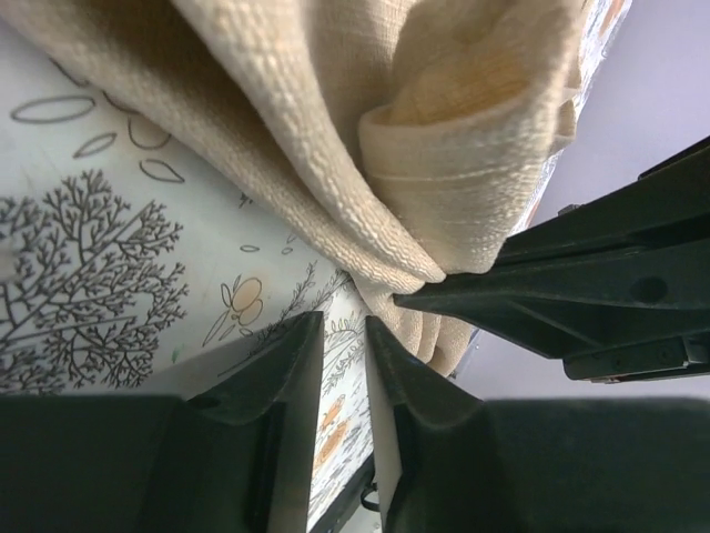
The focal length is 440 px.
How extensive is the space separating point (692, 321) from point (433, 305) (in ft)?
0.267

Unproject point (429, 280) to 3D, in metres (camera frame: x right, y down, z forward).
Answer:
(0.028, 0.003, 0.144)

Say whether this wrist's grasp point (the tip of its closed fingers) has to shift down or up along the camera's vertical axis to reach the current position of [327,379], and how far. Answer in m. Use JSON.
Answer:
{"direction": "down", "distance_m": 0.031}

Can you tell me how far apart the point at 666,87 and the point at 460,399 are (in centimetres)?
56.5

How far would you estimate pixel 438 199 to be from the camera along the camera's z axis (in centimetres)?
9.4

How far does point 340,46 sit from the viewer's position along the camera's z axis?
0.311 feet

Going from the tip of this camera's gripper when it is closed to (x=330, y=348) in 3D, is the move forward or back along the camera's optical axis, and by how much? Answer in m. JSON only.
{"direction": "forward", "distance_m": 0.030}

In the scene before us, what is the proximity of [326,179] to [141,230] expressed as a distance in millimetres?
34

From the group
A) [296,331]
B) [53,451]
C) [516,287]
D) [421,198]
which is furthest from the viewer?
[516,287]

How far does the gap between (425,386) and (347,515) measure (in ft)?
1.391

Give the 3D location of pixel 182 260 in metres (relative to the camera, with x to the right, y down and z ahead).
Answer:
(-0.033, -0.002, 0.088)

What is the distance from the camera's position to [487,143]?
0.249 feet

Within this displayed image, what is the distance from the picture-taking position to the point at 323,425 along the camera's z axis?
0.223m

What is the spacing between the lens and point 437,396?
0.078 meters

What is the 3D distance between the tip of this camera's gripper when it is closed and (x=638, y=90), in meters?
0.525

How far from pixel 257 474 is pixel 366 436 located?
0.974ft

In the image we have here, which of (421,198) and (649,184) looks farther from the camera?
(649,184)

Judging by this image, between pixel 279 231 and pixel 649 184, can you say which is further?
pixel 649 184

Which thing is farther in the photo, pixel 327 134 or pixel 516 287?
pixel 516 287

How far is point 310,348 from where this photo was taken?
11.0 centimetres

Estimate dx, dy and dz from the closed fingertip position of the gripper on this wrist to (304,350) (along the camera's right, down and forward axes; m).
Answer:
(-0.009, 0.001, -0.044)

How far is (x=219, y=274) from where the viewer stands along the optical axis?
0.326ft

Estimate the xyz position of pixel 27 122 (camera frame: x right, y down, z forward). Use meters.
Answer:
(-0.040, -0.019, 0.054)

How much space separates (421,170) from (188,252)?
0.164ft

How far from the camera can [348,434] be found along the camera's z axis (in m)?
0.279

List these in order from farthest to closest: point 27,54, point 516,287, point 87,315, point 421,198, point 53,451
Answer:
point 516,287, point 421,198, point 87,315, point 27,54, point 53,451

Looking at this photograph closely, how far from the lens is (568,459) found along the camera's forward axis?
0.030 metres
